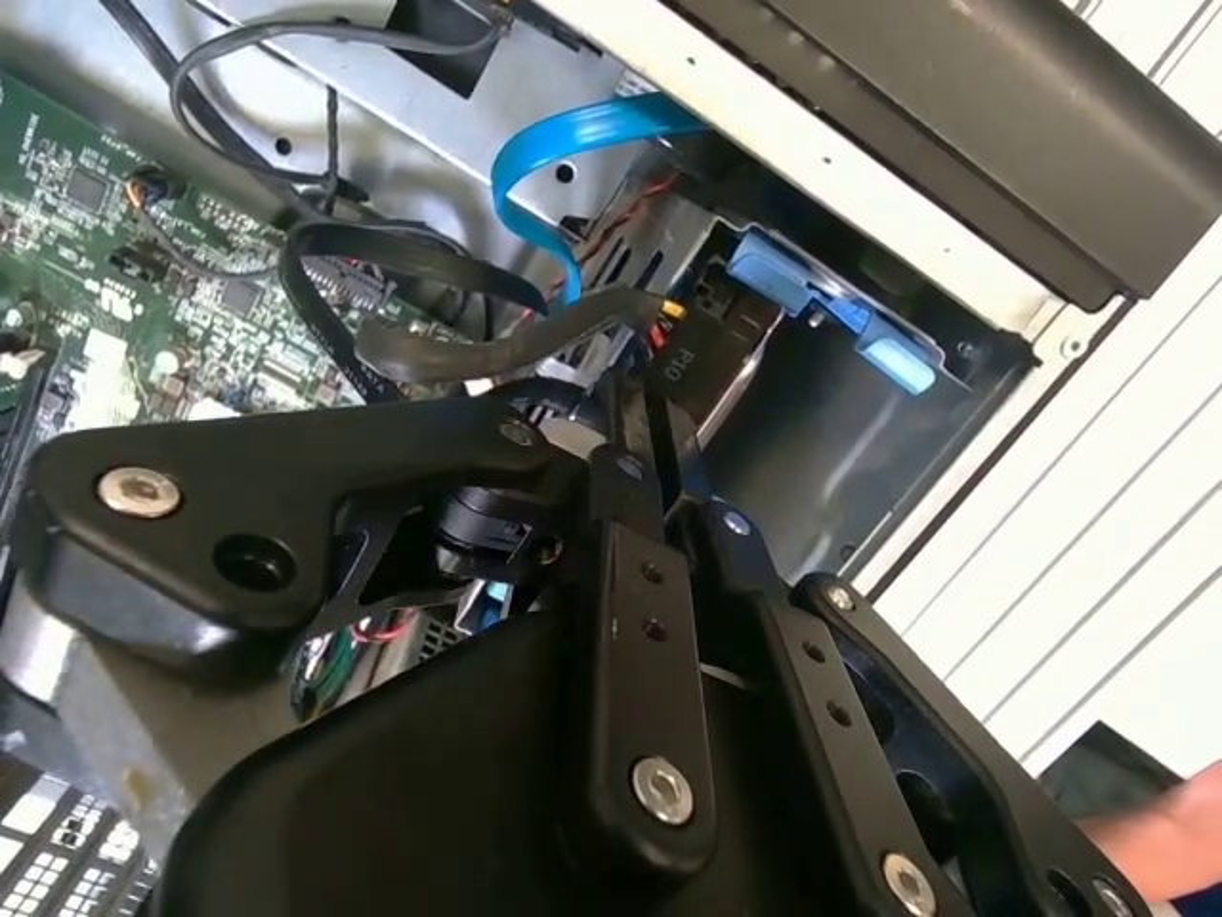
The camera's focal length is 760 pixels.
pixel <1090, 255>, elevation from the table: 6.4 inches
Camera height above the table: 11.8 inches
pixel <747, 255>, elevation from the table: 6.0 inches
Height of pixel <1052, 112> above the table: 6.3 inches
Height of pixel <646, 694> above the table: 9.4 inches
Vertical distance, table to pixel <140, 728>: 9.8 inches
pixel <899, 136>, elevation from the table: 6.3 inches
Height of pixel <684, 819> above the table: 9.9 inches
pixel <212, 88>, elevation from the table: 0.0 inches
